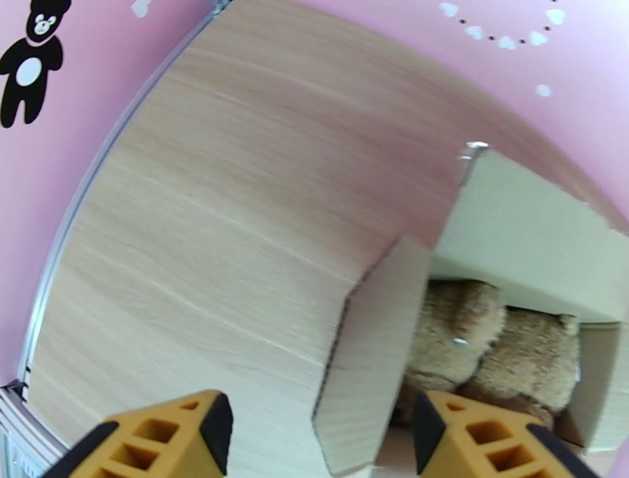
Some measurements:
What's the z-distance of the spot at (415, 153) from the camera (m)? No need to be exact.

0.37

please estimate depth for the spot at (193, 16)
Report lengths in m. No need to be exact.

0.38

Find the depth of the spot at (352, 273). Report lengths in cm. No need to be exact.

34

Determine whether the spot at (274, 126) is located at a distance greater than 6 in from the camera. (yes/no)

yes

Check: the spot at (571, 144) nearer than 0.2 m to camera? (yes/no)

no

